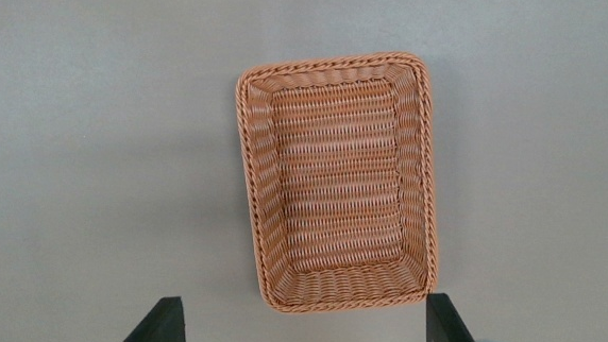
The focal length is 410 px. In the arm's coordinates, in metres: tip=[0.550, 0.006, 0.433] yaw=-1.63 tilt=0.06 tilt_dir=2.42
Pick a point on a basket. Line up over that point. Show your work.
Basket: at (336, 130)
Spot straight below the gripper: (333, 145)
Gap right in the picture ≈ 0.005 m
Gap up in the picture ≈ 0.021 m
Picture right, in the arm's axes = (cos(yaw), sin(yaw)) = (cos(-1.63), sin(-1.63)) = (-0.059, -0.998)
Picture up, in the arm's axes = (-sin(yaw), cos(yaw)) = (0.998, -0.059)
Move = gap right × picture right + gap up × picture up = 0.005 × (-0.059, -0.998) + 0.021 × (0.998, -0.059) = (0.021, -0.006) m
Target = tip + move = (0.550, 0.006) + (0.021, -0.006) = (0.571, 0.000) m
Length of the move = √(0.021² + (-0.006)²) = 0.022 m
Lined up already (within 0.02 m)? 0.022 ≥ 0.02, so no
